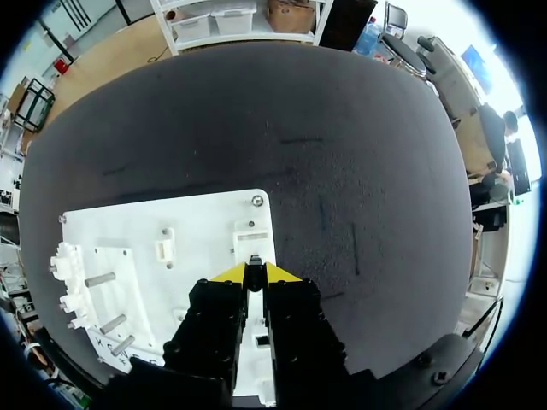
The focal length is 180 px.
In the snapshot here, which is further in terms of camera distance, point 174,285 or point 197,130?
point 197,130

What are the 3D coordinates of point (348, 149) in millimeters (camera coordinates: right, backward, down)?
(90, -173, -53)

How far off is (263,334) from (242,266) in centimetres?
8.3

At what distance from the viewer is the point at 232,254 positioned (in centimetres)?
14.4

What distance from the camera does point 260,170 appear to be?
16.4 centimetres

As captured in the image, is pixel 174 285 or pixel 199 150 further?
pixel 199 150

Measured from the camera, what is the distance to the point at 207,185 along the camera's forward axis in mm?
160

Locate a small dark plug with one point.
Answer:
(253, 260)

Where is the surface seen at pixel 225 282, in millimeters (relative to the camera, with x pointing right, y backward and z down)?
(-18, -78, 39)

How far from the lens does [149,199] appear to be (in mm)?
154

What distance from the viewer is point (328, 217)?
16.2cm

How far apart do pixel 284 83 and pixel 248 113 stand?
0.063 m

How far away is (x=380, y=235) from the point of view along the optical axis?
0.534 ft

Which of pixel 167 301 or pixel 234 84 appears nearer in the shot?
pixel 167 301

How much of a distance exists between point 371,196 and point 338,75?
16.9cm

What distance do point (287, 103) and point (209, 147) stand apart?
0.095 m

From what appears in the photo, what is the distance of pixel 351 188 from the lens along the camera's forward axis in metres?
0.167

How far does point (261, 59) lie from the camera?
18.6 centimetres
